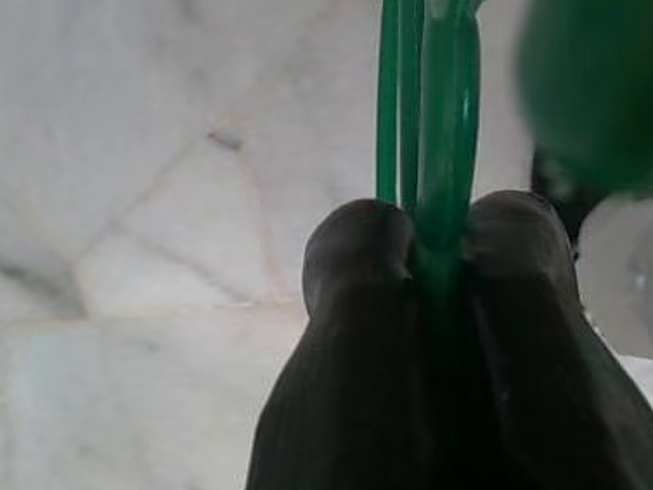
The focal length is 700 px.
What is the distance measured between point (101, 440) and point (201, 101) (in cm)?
36.2

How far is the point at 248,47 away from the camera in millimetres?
608

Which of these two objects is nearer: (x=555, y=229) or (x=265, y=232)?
(x=555, y=229)

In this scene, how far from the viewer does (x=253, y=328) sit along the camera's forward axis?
0.677 m

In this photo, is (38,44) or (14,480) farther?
(14,480)

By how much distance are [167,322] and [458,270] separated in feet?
2.093

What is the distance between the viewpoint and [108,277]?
0.688 m

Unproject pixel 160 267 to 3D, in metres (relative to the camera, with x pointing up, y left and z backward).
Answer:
(-0.021, 0.156, -0.676)

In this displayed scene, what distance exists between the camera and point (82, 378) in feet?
2.365

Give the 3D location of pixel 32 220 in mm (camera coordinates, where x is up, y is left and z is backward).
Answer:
(24, 280, -685)

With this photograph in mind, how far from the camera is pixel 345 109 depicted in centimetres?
60.8

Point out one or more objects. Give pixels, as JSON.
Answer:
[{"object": "green hanger", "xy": [444, 42]}]

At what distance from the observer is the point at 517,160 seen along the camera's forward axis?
1.953 feet

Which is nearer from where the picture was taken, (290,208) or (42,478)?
(290,208)

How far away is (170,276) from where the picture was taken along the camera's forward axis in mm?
677

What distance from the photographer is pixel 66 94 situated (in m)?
0.647

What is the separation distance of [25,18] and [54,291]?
260 millimetres

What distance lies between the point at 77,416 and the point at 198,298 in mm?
186
